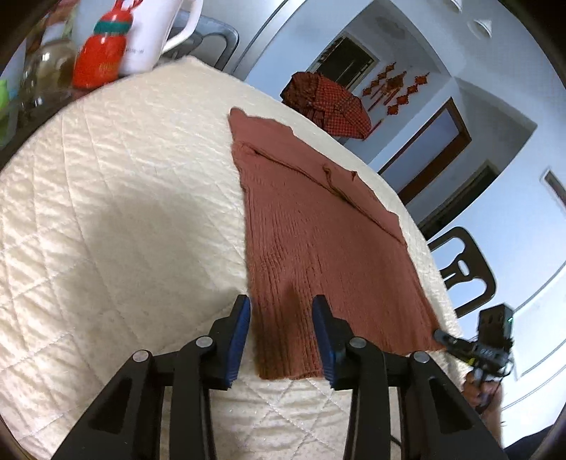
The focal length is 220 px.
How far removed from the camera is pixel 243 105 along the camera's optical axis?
37.7cm

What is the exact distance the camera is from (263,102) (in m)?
0.483

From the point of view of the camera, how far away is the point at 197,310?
4.30 inches

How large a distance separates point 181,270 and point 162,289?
1.8cm

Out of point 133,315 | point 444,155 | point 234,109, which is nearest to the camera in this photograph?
point 133,315

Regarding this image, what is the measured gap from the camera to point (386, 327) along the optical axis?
0.189m

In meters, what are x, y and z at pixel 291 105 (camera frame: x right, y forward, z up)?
(0.059, 0.933, 0.685)

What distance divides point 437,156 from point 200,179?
3521 millimetres

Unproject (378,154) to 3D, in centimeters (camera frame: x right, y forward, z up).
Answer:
(116.3, 223.0, 103.2)

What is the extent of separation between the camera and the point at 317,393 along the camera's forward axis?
115 mm

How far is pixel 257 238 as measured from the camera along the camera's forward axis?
6.54 inches

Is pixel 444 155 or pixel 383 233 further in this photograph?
pixel 444 155

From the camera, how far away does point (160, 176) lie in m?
0.150

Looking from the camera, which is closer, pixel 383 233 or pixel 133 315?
pixel 133 315

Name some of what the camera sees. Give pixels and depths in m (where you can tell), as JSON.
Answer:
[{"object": "cream quilted table cover", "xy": [123, 212], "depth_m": 0.114}, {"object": "dark chair", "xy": [463, 268], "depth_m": 0.698}, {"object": "glass jar", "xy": [46, 71]}, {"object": "white kettle", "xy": [155, 32]}, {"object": "red checked garment", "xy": [325, 103], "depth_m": 0.889}, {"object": "red bottle", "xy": [103, 59]}]

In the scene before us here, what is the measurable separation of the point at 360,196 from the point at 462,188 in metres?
3.019

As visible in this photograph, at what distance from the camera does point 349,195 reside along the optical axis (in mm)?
337

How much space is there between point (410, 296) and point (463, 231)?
82.0 cm
